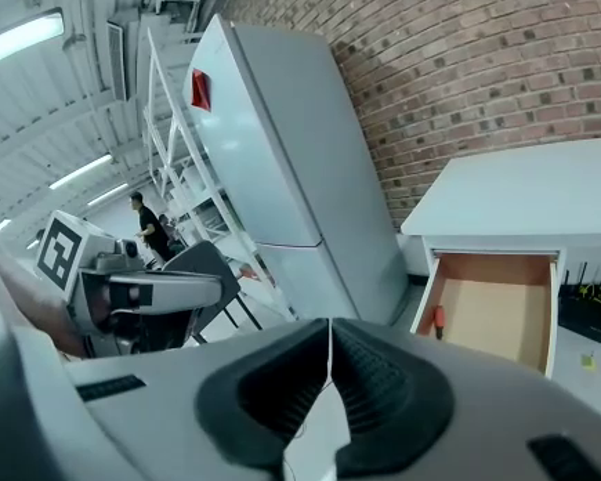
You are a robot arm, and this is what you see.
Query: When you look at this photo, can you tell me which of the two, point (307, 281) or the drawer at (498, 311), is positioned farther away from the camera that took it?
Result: point (307, 281)
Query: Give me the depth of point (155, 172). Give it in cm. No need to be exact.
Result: 301cm
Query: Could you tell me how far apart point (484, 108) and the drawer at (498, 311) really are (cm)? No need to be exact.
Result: 73cm
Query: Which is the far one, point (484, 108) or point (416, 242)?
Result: point (416, 242)
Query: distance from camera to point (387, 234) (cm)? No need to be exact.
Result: 104cm
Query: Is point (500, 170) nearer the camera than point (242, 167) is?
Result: yep
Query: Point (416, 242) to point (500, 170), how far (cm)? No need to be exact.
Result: 67cm
